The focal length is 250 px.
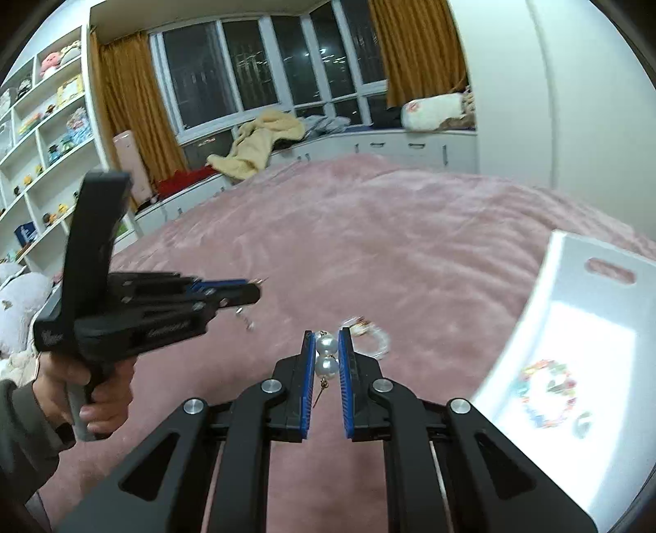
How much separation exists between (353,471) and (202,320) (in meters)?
0.17

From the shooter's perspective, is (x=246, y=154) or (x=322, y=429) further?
(x=246, y=154)

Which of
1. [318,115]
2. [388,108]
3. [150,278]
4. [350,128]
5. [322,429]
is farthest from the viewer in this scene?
[318,115]

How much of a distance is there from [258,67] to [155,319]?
9.512ft

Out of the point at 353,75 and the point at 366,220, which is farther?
the point at 353,75

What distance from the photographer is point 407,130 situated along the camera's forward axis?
57.72 inches

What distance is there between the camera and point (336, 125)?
6.563 feet

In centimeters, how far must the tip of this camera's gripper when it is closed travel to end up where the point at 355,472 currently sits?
13.7

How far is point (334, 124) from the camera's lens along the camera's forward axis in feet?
6.54

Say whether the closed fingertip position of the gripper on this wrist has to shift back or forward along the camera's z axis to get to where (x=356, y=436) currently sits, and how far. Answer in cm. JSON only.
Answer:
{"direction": "back", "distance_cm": 6.3}

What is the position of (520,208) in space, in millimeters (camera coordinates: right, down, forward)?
(392, -129, 392)

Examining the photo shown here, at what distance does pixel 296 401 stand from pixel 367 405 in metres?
0.02

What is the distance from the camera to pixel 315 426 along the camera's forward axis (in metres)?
0.21

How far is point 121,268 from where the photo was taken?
74.0 cm

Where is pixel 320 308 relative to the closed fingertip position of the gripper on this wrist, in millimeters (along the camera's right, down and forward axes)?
(-12, 13, 212)

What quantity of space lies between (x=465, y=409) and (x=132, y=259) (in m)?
1.09

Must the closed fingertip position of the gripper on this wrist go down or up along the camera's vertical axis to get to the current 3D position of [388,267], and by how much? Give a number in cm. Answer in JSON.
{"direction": "up", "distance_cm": 4.3}

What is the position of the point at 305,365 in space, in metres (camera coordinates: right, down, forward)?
(-0.009, 0.036, 0.092)

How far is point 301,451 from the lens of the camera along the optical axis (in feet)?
0.62

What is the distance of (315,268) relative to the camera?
413mm

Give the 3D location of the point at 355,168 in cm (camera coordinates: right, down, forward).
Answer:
(9.0, -33.6, 76.2)

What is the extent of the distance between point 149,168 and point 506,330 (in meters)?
2.18

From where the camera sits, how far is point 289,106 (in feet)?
7.50

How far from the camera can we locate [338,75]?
2.18 meters

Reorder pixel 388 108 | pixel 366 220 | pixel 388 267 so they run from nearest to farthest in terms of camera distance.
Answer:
1. pixel 388 267
2. pixel 366 220
3. pixel 388 108

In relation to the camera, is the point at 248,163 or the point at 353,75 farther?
the point at 353,75

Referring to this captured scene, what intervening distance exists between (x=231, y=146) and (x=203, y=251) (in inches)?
80.34
